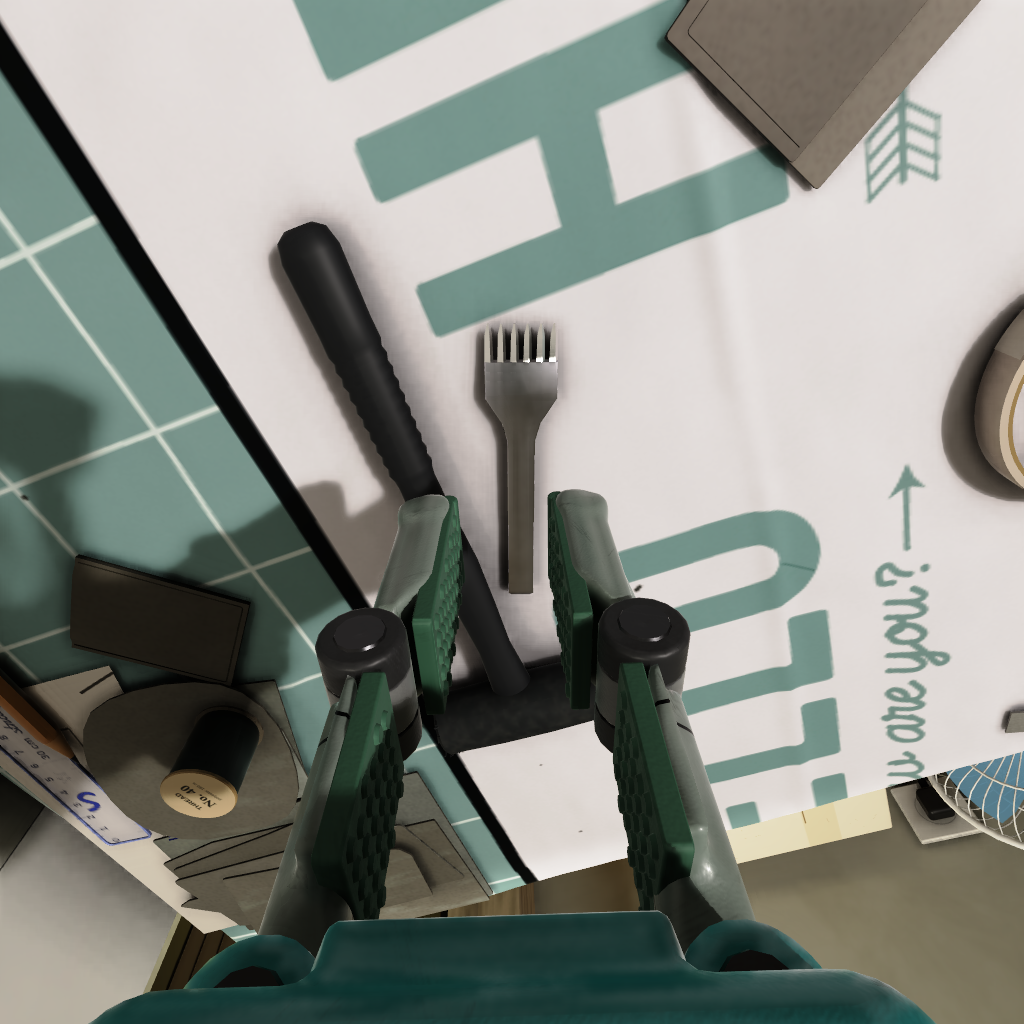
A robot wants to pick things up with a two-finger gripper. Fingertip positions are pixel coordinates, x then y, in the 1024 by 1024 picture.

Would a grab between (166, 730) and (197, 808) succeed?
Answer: No

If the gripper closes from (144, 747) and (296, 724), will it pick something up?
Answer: Yes

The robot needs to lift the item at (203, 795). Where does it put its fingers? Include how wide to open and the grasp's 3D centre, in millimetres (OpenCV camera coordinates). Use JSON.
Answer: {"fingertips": [[161, 722], [282, 759]], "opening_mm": 50, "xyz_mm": [-120, 96, 255]}

